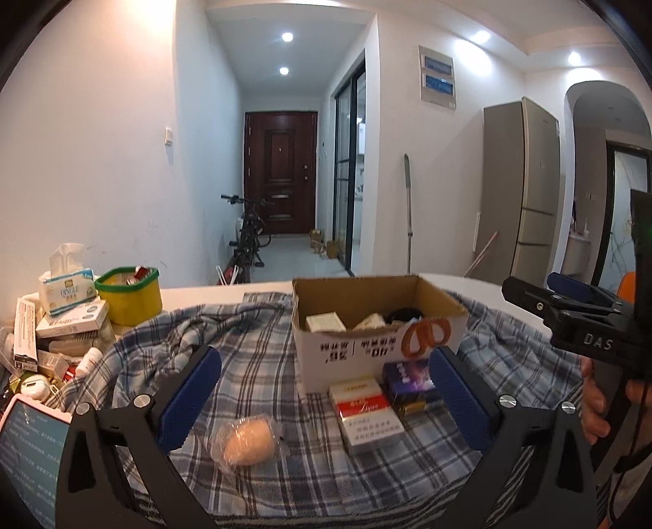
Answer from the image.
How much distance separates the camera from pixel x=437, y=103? Approx. 136.6 cm
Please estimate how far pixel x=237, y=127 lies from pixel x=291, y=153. Approx. 106.1 cm
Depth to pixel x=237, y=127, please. Approx. 291.2 cm
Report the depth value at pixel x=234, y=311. Approx. 39.1 cm
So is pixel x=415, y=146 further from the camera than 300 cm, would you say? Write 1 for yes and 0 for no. 0
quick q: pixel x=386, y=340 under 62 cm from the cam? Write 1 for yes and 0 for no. 1
